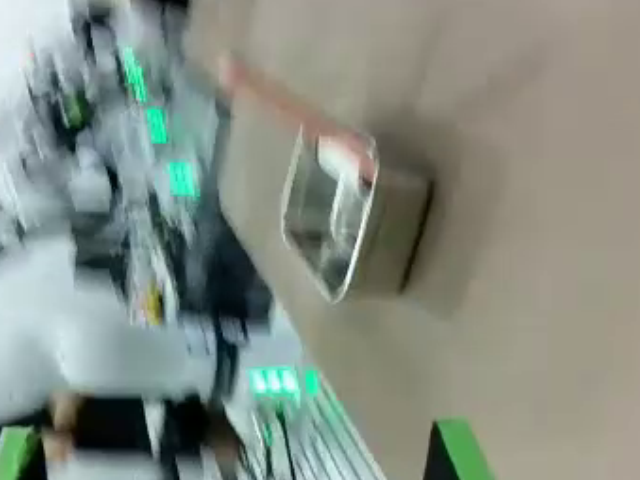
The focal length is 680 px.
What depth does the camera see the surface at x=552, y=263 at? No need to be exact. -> Around 397 millimeters
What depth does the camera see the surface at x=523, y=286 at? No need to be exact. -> Around 420 millimeters
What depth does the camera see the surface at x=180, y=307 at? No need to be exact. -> Around 2229 millimeters
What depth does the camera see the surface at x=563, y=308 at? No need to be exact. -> Around 382 millimeters
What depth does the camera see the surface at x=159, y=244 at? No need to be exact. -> Around 2546 millimeters
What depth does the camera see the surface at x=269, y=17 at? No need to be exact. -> Around 1022 millimeters
